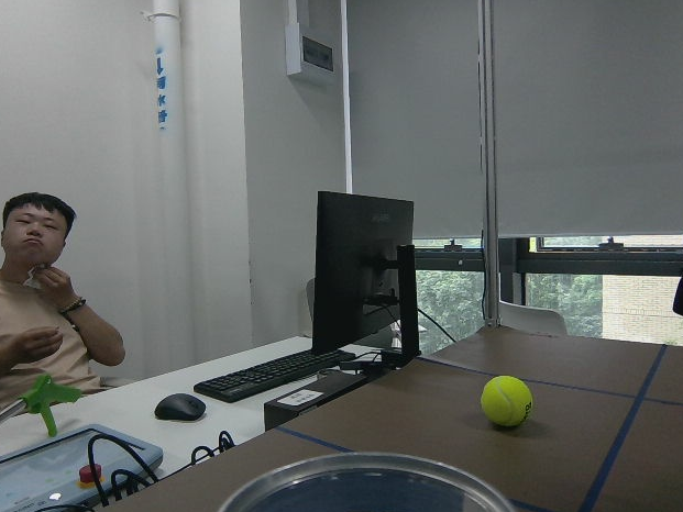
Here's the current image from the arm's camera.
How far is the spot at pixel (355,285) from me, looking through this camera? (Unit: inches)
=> 42.9 in.
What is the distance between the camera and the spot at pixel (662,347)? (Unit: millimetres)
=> 1069 mm.
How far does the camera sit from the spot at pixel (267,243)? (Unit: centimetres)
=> 242.9 cm.
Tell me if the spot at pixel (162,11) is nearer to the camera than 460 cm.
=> Yes.
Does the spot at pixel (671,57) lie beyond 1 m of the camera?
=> Yes.
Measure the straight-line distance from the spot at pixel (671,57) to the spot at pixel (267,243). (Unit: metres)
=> 1.927 m.
